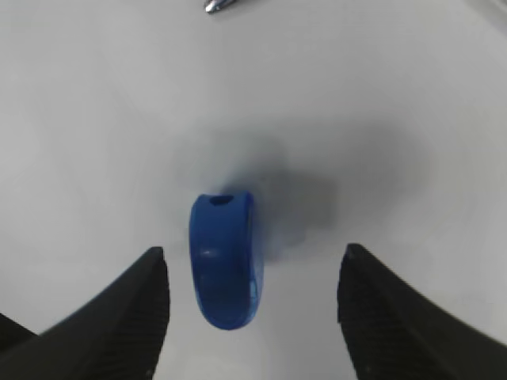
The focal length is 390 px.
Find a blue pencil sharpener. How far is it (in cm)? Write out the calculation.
Location: (224, 258)
Edge pixels: (219, 194), (234, 329)
Apparent size = √((234 - 219)² + (329 - 194)²) = 136 px
Real size ≈ 4.3 cm
Distance = focal length · real size / apparent size = 390 · 4.3 / 136 = 12.3 cm
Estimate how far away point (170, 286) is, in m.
0.163
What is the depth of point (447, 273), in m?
0.152
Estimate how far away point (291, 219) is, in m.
0.148
